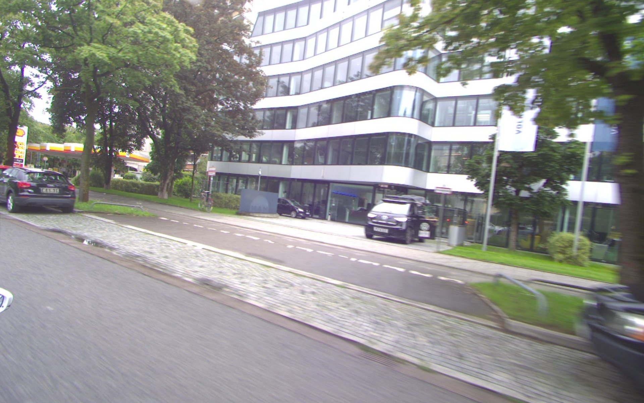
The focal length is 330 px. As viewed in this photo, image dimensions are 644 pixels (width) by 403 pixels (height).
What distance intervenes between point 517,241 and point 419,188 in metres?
7.23

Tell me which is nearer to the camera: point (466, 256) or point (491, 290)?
point (491, 290)

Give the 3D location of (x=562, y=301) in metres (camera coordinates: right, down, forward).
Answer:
(4.24, 1.55, 5.87)

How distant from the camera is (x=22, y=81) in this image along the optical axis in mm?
20031

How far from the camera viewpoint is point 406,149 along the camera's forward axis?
1073 inches

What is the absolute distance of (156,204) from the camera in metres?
19.4

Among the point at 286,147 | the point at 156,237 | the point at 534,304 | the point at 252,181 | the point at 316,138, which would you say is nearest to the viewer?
the point at 534,304

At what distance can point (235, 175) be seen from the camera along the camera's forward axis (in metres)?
34.7

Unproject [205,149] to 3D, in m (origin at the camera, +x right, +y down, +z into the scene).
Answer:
(-8.31, -4.13, 23.22)

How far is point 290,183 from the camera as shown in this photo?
102 feet

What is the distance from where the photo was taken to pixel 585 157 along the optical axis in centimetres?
1556

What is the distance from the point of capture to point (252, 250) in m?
9.19

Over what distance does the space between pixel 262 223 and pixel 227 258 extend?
7607 mm

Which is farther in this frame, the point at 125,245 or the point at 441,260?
the point at 441,260

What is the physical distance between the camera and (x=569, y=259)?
14038 mm

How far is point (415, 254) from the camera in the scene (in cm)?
1089

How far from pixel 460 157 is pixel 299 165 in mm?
13630

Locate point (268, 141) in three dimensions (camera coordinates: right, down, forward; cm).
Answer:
(-542, -654, 3255)

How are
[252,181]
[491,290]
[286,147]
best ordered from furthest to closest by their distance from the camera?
[252,181], [286,147], [491,290]

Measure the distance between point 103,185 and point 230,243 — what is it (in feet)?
85.9

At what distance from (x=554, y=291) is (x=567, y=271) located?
4893mm

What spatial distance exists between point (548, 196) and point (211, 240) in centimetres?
1673

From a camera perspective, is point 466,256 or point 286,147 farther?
point 286,147
